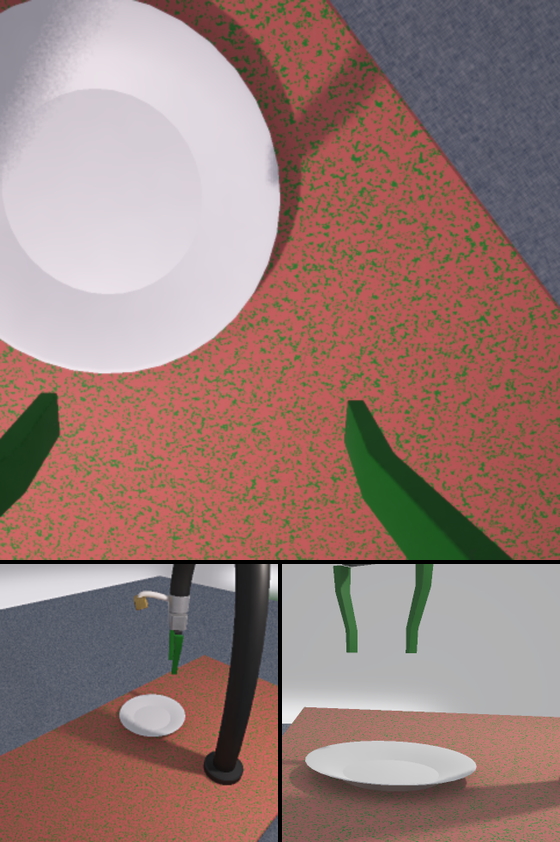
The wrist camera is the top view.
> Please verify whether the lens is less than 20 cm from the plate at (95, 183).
no
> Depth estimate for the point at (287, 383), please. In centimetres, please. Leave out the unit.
32.1
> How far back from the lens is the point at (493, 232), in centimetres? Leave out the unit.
30.0
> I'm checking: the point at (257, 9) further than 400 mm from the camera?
no
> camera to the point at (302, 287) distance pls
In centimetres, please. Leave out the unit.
30.8
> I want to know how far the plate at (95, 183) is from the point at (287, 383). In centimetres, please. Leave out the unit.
15.6
